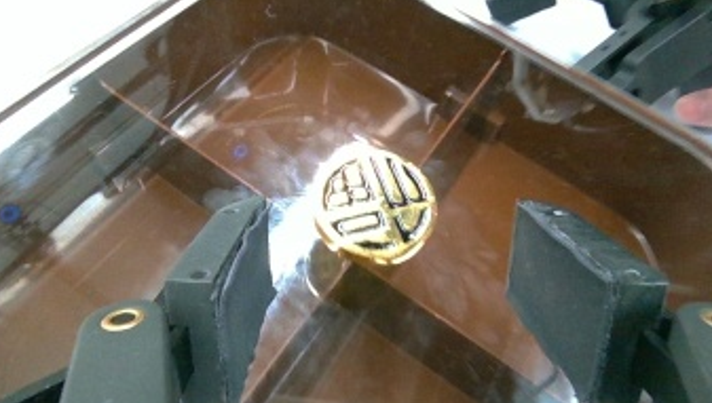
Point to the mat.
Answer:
Not in this picture.
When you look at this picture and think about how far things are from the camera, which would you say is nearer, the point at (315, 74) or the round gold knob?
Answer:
The round gold knob.
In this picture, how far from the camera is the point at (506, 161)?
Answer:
24.8cm.
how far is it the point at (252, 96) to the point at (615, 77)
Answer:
18.2cm.
